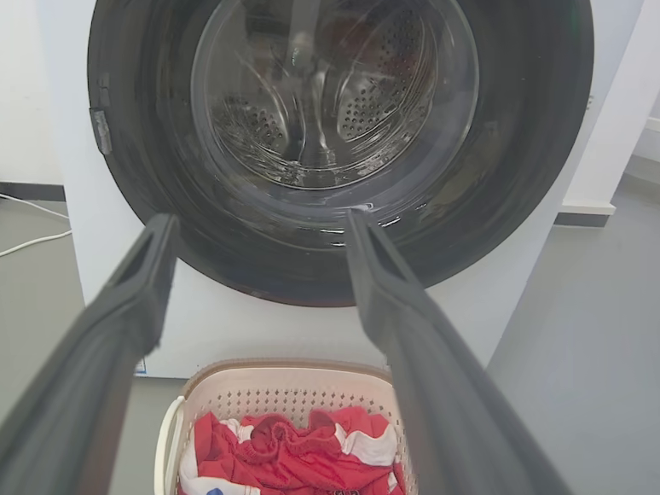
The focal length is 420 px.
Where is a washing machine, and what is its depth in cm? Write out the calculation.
Pixel: (319, 55)
Endpoints: (57, 139), (576, 139)
Apparent span = 576 − 57 = 519 px
Physical span ≈ 54.9 cm
Distance = focal length × physical span / apparent span = 420 × 54.9 / 519 = 44.4 cm
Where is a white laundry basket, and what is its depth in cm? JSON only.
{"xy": [288, 387], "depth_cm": 56.4}
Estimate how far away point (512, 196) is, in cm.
45.3
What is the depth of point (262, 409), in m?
0.569
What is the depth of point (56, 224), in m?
1.076
